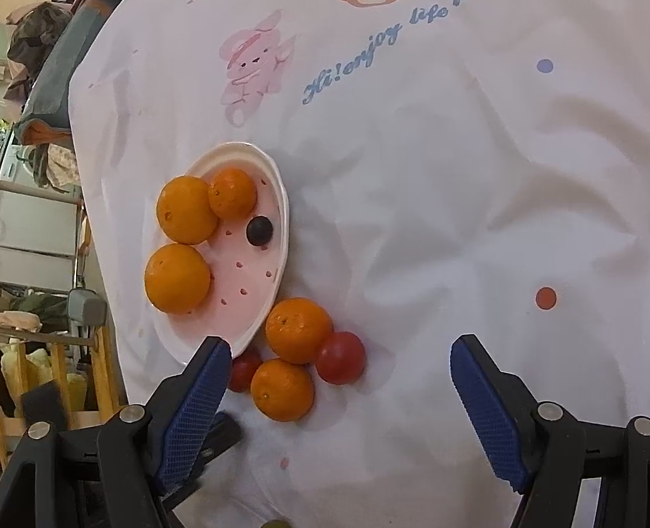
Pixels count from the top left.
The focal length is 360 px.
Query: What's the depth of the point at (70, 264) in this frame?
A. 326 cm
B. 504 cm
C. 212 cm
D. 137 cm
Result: C
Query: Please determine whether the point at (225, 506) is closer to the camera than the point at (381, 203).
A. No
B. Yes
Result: A
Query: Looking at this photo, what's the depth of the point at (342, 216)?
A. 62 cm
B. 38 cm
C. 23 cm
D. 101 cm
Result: C
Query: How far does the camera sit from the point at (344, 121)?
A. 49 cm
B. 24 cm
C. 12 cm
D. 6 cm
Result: B
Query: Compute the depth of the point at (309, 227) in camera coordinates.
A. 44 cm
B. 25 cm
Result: B
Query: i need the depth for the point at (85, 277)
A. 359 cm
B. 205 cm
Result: B
